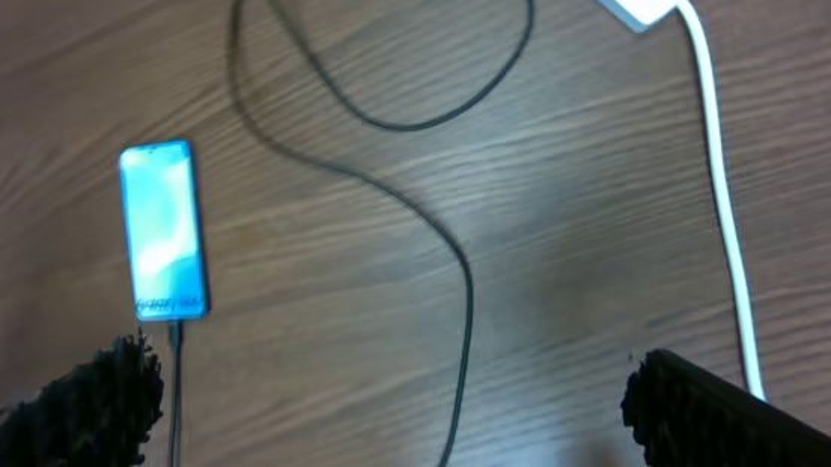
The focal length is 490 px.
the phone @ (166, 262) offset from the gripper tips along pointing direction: 30 centimetres
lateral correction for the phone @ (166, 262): left
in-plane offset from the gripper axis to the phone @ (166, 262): 22 centimetres to the left, 17 centimetres down
